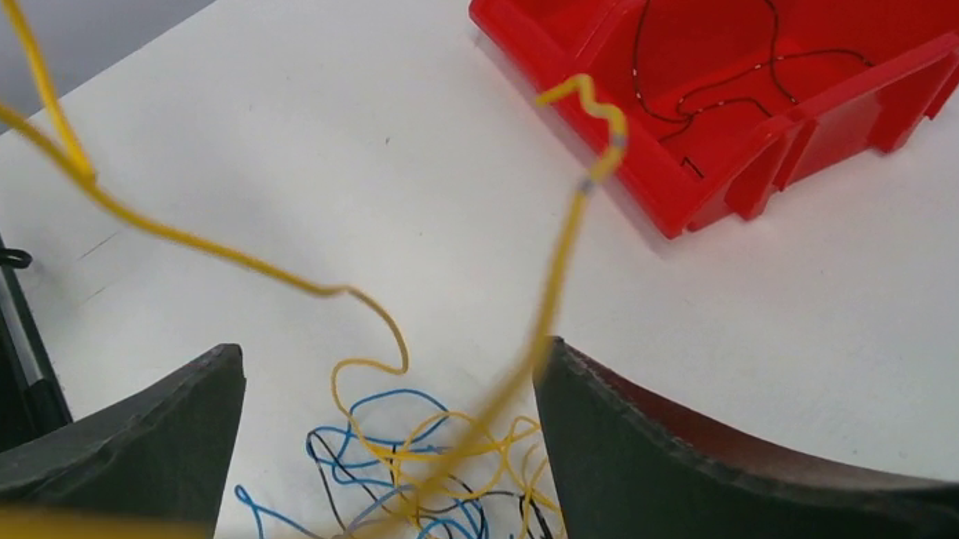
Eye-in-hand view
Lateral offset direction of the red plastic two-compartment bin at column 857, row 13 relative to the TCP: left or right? From what I can see, right.
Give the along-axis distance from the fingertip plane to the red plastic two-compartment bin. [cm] The red plastic two-compartment bin: 24.7 cm.
